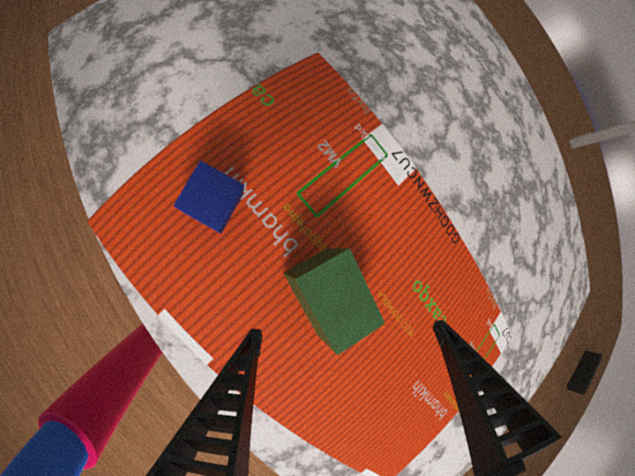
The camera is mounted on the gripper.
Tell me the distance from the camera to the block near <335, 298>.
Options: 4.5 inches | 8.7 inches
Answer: 8.7 inches
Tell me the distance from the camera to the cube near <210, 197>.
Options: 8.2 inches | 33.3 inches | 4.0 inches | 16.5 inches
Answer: 8.2 inches
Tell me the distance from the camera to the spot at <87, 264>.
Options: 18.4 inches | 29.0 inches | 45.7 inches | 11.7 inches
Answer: 29.0 inches
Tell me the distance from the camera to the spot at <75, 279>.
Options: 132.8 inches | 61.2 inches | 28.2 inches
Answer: 28.2 inches
